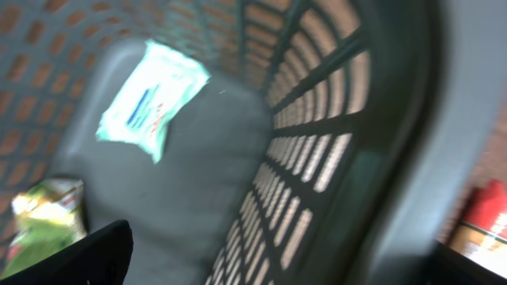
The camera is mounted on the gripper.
Question: How far to the side of the end effector does the teal-and-white packet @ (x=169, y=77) lie?
A) 10.0 centimetres left
B) 10.0 centimetres right
Answer: A)

Question: Would the teal-and-white packet remain out ahead of the end effector after it moves 40 centimetres forward?
A) Yes
B) No
Answer: B)

